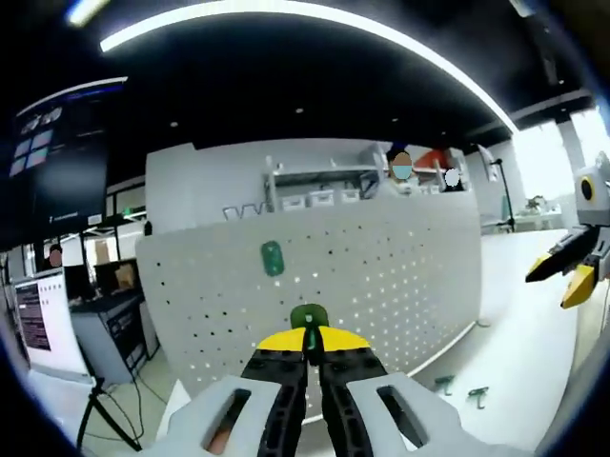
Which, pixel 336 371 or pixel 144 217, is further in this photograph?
pixel 144 217

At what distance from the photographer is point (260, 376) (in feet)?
0.189

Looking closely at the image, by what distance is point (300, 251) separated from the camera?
0.860ft

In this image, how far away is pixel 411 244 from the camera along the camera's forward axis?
12.42 inches

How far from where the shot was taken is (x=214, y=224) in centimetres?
23.3

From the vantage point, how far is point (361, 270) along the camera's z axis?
0.286 m

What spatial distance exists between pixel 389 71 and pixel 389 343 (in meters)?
2.667

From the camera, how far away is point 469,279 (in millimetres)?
374

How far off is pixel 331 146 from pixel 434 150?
274.4 cm

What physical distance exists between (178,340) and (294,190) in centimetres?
272.3

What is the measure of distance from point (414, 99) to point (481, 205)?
330.7 cm

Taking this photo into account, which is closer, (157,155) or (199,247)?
(199,247)

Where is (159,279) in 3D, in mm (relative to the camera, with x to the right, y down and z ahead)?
(-195, 60, 209)

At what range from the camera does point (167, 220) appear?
2183mm

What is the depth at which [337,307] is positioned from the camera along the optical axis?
0.897 feet

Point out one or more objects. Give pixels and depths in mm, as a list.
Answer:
- white pegboard [381,276]: 295 mm
- green hook [309,318]: 115 mm

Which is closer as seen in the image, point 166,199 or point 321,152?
point 166,199

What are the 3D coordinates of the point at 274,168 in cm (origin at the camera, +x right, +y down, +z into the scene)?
(-46.1, -87.6, 259.0)
